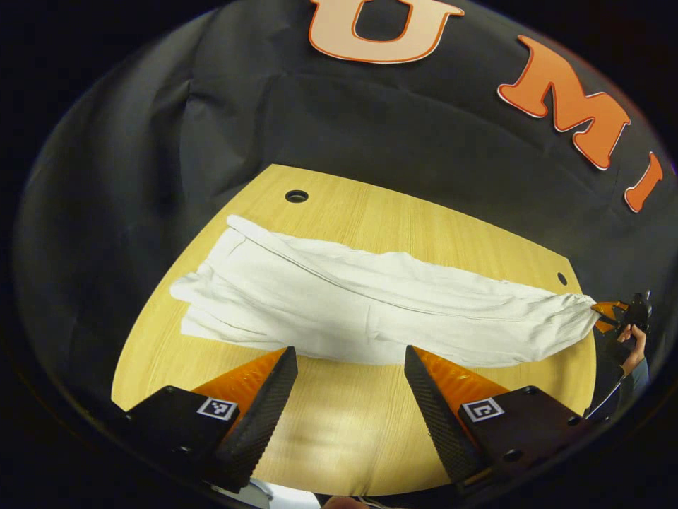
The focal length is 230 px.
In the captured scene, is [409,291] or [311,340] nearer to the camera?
[311,340]

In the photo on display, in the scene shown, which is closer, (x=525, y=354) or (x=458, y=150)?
(x=525, y=354)

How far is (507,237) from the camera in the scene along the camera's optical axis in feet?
1.878

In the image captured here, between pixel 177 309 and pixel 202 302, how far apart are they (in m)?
0.051

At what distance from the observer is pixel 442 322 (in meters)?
0.333

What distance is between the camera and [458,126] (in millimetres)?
359

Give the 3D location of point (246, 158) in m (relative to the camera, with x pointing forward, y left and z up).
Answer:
(0.522, 0.256, 0.295)

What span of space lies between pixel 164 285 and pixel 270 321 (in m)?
0.214

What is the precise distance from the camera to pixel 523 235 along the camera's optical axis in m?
0.564

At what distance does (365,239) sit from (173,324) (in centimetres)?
40.5

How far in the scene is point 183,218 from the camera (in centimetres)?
54.1

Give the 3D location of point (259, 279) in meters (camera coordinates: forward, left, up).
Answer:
(0.350, 0.131, -0.046)

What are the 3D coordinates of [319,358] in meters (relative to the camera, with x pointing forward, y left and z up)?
(0.278, 0.028, -0.161)

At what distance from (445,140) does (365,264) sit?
14.52 inches

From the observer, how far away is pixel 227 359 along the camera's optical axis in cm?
25.2

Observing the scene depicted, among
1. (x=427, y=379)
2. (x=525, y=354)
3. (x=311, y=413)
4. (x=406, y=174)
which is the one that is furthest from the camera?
(x=406, y=174)

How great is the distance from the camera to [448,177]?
0.500 meters

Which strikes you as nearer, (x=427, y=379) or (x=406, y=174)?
(x=427, y=379)

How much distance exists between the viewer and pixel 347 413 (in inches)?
8.85

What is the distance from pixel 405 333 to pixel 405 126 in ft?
1.570

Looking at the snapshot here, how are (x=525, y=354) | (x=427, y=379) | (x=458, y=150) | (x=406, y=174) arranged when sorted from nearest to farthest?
(x=427, y=379) < (x=525, y=354) < (x=458, y=150) < (x=406, y=174)

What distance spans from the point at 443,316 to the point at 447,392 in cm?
30.1

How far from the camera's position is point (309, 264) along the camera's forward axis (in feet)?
1.248
